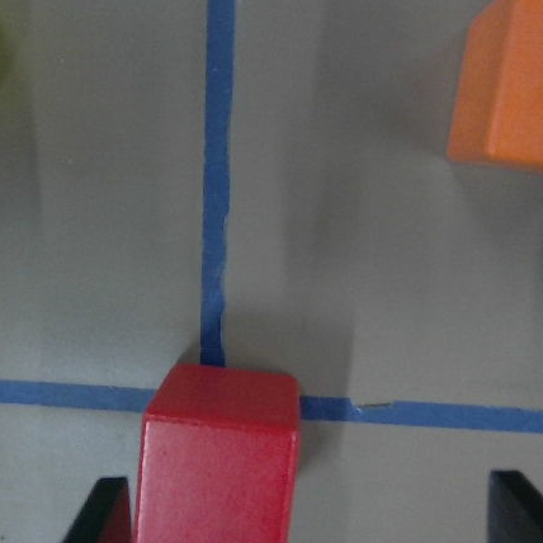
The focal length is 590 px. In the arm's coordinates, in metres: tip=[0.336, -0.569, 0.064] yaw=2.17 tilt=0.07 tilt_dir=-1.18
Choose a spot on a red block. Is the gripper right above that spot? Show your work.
Red block: pixel (221, 426)
Where the gripper would land: (304, 450)
Gap right in the image ≈ -0.026 m
Gap up in the image ≈ 0.008 m
Image right, in the arm's axes = (cos(yaw), sin(yaw)) = (cos(2.17), sin(2.17)) = (-0.564, 0.826)
Image up, in the arm's axes = (-sin(yaw), cos(yaw)) = (-0.826, -0.564)
Move = gap right × image right + gap up × image up = -0.026 × (-0.564, 0.826) + 0.008 × (-0.826, -0.564) = (0.008, -0.026) m
New position = tip + move = (0.336, -0.569) + (0.008, -0.026) = (0.344, -0.595) m
Distance to move = √(0.008² + (-0.026)²) = 0.027 m
Lined up (within 0.02 m)? 0.027 ≥ 0.02, so no
